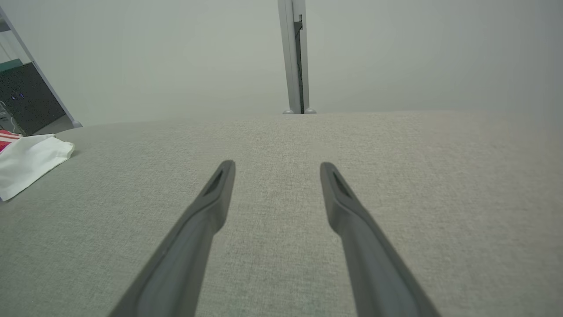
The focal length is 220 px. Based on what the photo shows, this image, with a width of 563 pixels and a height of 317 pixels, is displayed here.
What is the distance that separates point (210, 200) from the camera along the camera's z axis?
8.0cm

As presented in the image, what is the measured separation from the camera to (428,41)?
1.679 feet

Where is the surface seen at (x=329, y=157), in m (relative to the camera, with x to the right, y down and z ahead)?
(0.058, 0.002, 0.261)

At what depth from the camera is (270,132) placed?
336 millimetres

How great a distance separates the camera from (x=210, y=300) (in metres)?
0.150

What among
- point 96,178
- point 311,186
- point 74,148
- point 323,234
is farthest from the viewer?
point 74,148

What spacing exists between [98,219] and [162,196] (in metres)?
0.068

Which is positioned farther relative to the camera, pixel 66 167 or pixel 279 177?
pixel 66 167

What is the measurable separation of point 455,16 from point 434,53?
3.24 inches

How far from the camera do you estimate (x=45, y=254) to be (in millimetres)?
196

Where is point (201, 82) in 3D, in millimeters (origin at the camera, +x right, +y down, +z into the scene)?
(-257, -236, 692)

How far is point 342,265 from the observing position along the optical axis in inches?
6.17

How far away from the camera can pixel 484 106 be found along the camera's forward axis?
22.21 inches

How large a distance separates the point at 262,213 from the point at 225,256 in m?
0.049

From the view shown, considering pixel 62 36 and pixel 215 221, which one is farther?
pixel 62 36

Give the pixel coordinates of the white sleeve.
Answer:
[26,165]

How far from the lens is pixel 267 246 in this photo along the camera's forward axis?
0.578 feet

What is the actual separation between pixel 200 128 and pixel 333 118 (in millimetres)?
235
